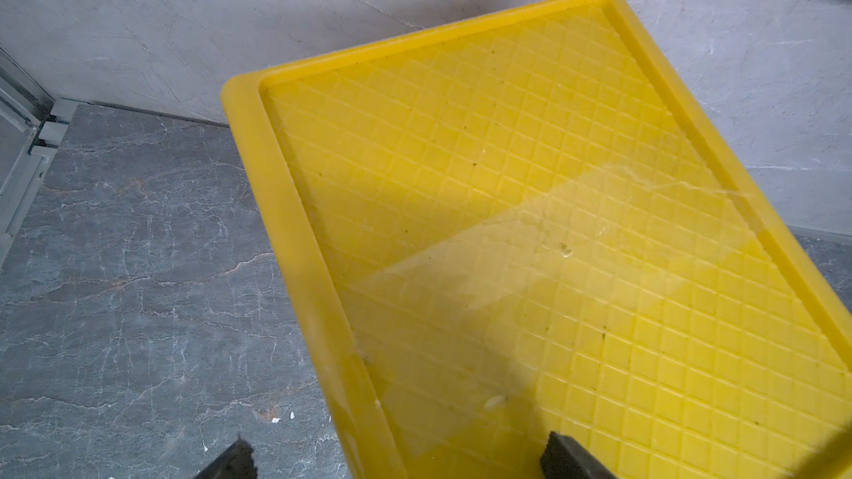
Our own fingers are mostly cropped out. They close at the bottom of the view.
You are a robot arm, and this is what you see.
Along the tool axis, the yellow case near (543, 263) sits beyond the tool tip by 4.1 centimetres.
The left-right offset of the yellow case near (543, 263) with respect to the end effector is 4.9 centimetres to the right.
